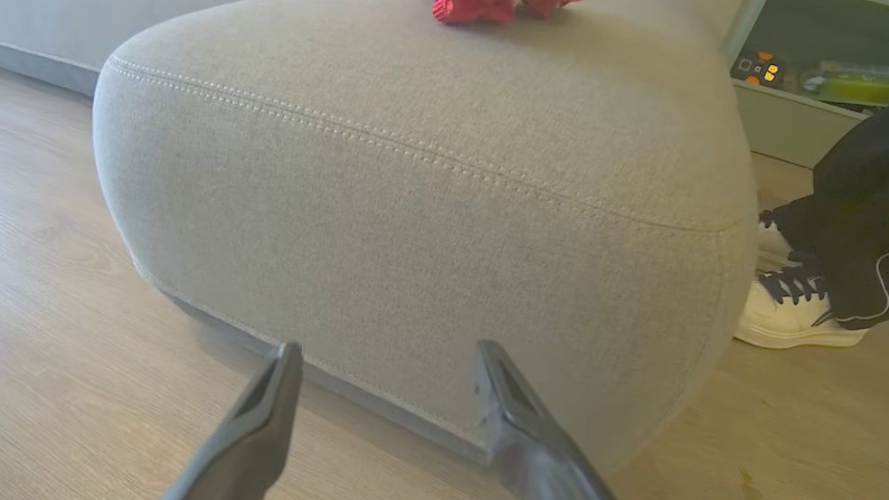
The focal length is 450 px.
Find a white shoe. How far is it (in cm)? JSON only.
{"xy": [787, 317], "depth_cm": 66.1}
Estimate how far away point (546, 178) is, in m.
0.259
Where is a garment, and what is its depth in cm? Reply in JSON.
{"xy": [855, 213], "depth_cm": 58.9}
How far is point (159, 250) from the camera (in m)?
0.434
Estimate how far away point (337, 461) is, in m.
0.480
